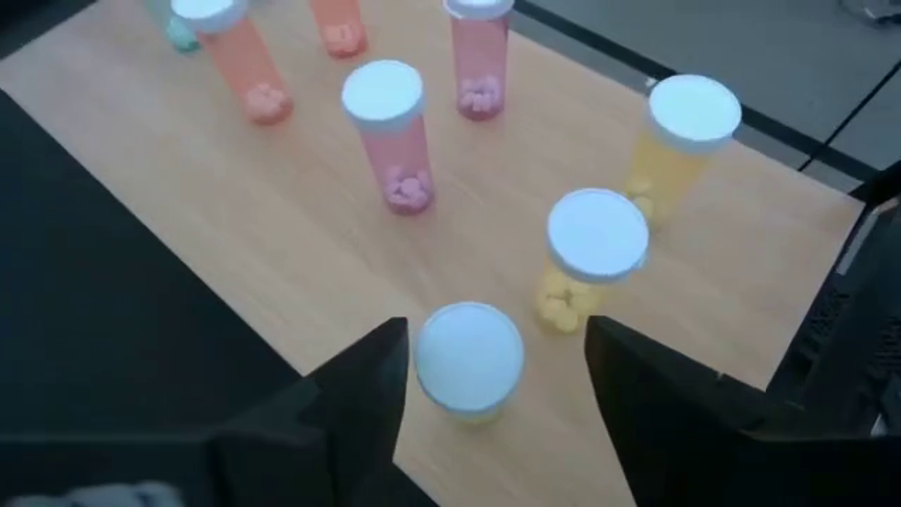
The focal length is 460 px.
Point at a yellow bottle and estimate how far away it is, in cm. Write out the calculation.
Location: (469, 358)
Endpoints: (423, 327), (514, 388)
Apparent size = √((514 - 423)² + (388 - 327)²) = 110 px
Actual size ≈ 2.5 cm
Distance from the camera = focal length × actual size / apparent size = 460 × 2.5 / 110 = 10.5 cm
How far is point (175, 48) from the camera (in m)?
0.251
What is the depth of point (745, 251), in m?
0.181
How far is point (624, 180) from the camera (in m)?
0.198
